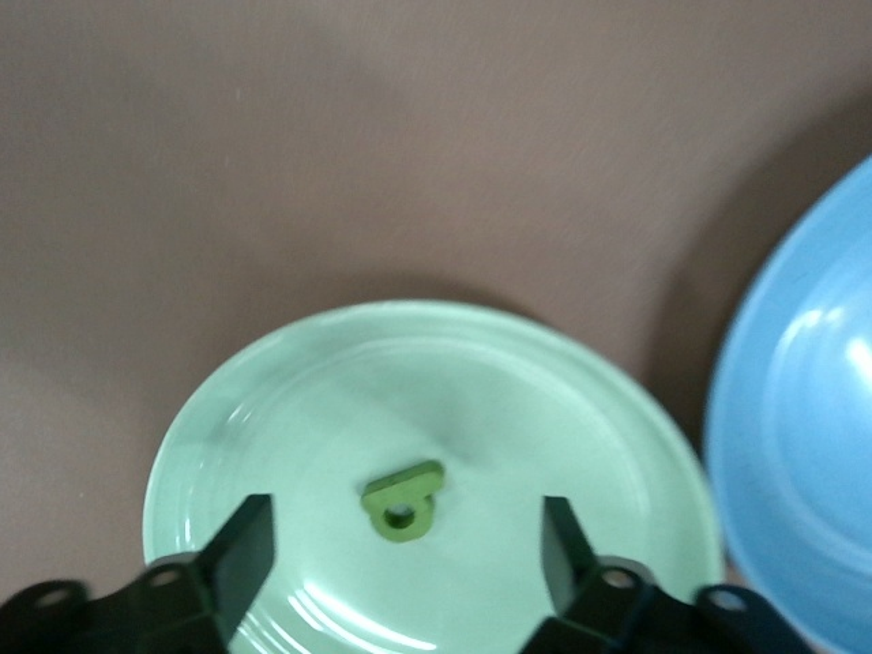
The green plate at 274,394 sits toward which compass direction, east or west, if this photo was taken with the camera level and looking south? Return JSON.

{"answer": "east"}

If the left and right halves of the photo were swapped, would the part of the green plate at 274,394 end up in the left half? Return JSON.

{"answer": "no"}

